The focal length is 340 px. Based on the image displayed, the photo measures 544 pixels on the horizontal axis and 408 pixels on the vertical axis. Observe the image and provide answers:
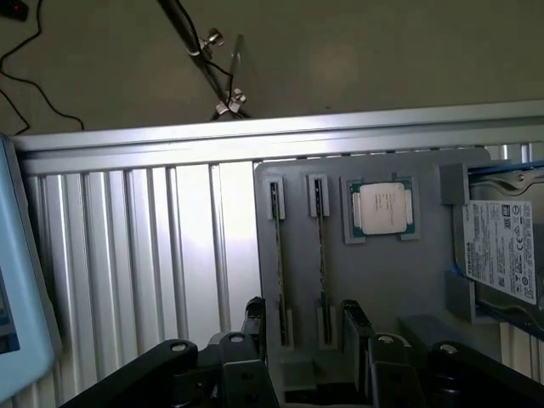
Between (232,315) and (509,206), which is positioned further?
(232,315)

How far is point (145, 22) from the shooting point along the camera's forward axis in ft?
3.89

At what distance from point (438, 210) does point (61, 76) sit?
4.466ft

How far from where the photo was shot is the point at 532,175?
0.19m

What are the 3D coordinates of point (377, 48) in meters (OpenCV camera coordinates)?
(0.369, -0.555, 1.154)

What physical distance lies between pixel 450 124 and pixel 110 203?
0.32m

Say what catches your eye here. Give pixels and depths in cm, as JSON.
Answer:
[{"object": "hard drive", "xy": [501, 251], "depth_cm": 22.2}, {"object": "grey holder", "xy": [399, 280], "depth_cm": 29.1}, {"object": "square silver processor chip", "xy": [382, 209], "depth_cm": 27.8}]

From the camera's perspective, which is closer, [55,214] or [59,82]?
[55,214]

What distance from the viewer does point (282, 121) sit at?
29.9 cm

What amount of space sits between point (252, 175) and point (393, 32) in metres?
1.12

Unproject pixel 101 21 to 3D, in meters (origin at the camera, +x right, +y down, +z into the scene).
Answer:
(-0.612, -0.670, 1.190)

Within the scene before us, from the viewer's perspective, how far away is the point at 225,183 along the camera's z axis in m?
0.30

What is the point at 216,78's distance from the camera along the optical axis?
1.986ft

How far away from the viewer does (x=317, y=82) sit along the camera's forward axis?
45.48 inches

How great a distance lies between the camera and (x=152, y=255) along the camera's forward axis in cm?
30.5

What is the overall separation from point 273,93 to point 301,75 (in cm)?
11.7

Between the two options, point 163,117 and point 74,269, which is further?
point 163,117

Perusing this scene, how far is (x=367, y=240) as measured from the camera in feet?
0.95
